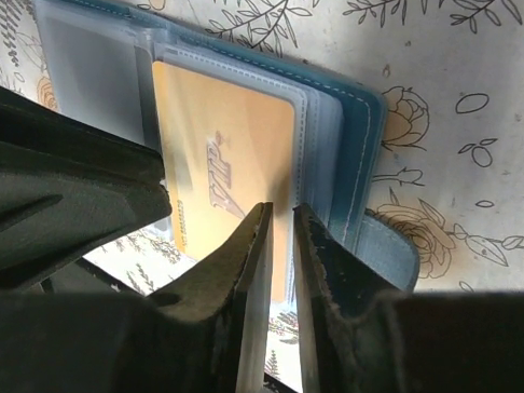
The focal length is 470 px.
### how far left or right do the fingers have to go to be in line with the gold card
Answer in inches. Tell me briefly.
0.7 inches left, approximately.

### How far in front of the end effector tip, along its axis, is the gold card? Answer in inches. Tell me briefly.
Around 0.9 inches forward.

